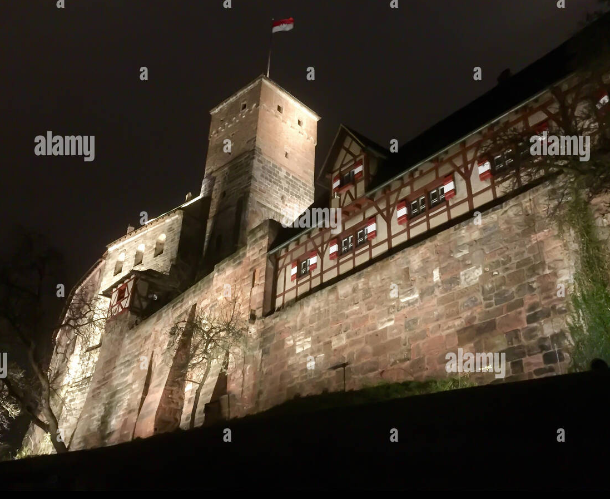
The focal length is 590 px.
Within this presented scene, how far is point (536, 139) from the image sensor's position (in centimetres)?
1202

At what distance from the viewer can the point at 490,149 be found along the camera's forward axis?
39.5 feet

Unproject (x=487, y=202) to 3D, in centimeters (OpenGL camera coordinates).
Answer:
(407, 106, -1304)

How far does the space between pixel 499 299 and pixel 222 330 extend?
928 centimetres

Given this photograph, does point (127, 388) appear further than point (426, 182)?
Yes

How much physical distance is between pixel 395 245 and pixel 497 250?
332 cm

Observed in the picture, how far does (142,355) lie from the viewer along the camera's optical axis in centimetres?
2311

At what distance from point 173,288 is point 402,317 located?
17.1 m

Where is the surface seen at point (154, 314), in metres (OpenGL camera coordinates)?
(-6.11, -2.64, -23.87)

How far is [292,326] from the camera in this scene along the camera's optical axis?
16977 millimetres

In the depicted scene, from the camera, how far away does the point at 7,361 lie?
2131 centimetres

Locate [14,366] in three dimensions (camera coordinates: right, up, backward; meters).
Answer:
(-11.99, -4.84, -24.36)

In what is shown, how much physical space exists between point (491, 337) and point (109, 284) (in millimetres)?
27108

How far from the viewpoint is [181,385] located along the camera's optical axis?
67.6ft

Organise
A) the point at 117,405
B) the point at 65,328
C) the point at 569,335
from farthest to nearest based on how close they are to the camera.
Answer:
the point at 65,328 > the point at 117,405 > the point at 569,335

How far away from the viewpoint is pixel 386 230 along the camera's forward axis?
51.2ft

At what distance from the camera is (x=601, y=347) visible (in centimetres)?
990

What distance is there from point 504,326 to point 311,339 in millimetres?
6057

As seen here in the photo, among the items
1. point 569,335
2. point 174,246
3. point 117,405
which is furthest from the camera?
point 174,246

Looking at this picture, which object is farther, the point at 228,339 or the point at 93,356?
the point at 93,356

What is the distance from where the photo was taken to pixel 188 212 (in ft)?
108

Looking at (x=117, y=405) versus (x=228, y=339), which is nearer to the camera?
(x=228, y=339)

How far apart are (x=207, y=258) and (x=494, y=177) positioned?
2007 cm
